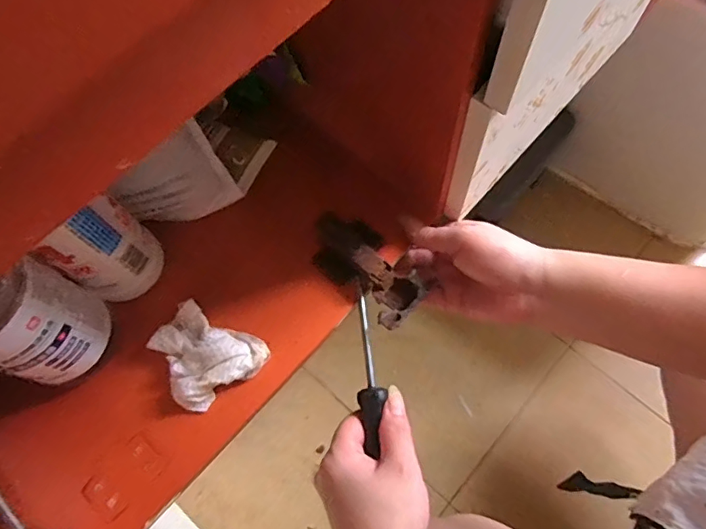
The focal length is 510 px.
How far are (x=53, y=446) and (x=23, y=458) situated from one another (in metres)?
0.020

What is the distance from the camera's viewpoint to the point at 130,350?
401mm

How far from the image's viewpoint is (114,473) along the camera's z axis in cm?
35.4

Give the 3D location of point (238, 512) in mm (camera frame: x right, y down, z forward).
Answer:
(-167, 363, 745)

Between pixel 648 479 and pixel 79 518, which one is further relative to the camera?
pixel 648 479

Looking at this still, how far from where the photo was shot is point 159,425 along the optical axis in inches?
14.52

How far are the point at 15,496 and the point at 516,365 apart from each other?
65.5 cm

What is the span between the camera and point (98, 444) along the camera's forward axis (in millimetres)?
371

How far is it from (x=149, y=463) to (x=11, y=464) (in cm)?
9.5

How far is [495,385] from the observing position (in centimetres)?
78.6

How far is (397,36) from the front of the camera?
0.414 m

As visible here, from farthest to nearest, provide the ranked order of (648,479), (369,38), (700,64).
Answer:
(648,479), (700,64), (369,38)

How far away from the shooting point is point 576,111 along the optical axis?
78.6 cm

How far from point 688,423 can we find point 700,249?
1.548ft

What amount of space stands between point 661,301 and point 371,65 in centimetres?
28.9

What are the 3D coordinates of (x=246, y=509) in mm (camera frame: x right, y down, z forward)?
(-155, 360, 746)

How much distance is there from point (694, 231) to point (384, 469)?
77.2 cm

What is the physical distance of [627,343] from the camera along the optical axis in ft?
1.162

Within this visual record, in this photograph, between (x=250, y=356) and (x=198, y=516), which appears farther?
(x=198, y=516)

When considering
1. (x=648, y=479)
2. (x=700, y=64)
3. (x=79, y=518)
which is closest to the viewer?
(x=79, y=518)

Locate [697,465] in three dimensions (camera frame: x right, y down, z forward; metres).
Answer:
(0.175, 0.102, 0.253)

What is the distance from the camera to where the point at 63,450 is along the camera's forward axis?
0.368m
